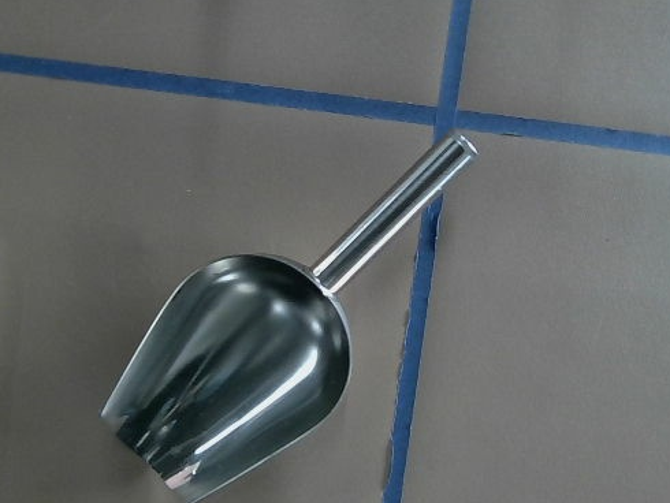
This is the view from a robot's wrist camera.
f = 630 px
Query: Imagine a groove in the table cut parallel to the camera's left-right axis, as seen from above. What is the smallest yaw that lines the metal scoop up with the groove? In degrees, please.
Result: 42
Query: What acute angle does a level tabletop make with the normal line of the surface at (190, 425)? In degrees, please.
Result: 77
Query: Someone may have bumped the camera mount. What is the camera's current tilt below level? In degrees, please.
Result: 88
